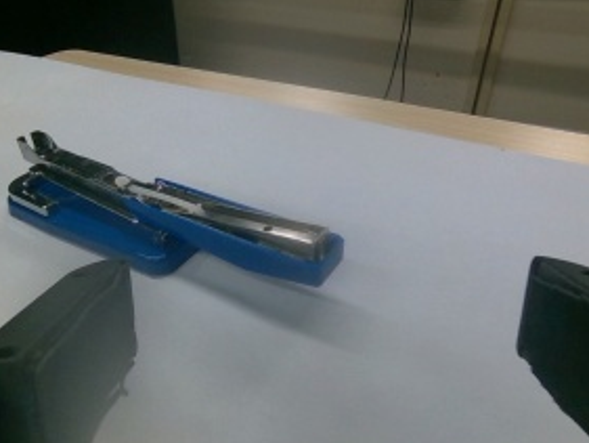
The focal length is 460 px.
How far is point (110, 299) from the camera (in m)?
0.081
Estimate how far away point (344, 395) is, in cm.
17.5
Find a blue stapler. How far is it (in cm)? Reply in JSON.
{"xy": [143, 221], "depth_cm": 23.3}
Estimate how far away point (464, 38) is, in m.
1.285
